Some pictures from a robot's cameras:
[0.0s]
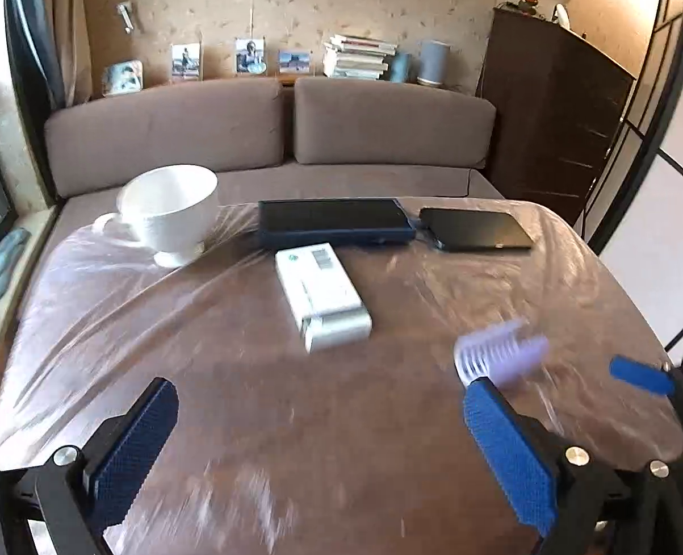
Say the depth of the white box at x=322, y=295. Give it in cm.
It's roughly 25.0 cm from the lens.
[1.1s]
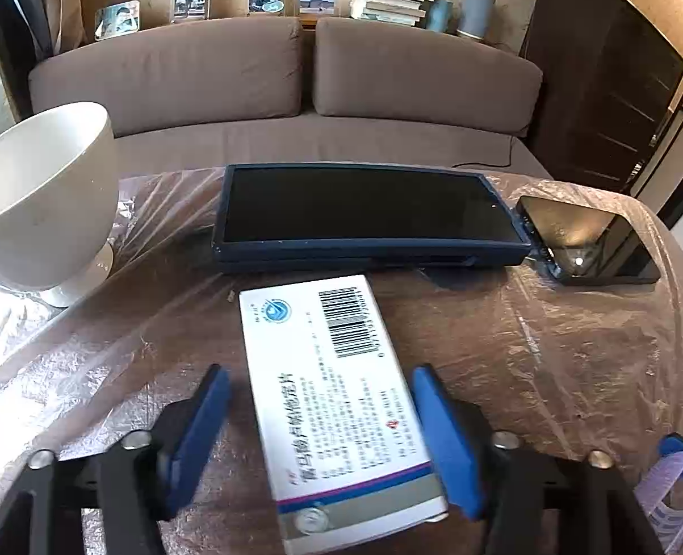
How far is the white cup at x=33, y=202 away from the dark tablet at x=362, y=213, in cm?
It's about 13.1 cm.
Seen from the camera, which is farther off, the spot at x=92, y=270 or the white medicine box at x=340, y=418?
The spot at x=92, y=270 is further away.
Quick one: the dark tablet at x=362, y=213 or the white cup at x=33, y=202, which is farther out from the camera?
It's the dark tablet.
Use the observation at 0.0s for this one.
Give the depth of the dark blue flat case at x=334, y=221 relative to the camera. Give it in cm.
Around 32.0 cm.
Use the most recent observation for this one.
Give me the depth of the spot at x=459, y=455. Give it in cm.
Somewhere near 7.3 cm.
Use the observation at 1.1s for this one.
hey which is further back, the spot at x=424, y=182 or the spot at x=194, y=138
The spot at x=194, y=138 is more distant.
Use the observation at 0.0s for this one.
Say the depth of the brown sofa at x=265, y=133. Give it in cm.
122.7 cm from the camera.
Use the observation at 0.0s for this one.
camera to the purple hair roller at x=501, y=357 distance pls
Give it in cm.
19.8 cm, roughly.
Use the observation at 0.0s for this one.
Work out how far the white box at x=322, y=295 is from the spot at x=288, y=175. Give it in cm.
I'd say 114.7 cm.
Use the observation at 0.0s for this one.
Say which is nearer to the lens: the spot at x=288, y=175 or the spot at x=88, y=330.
The spot at x=88, y=330 is nearer the lens.
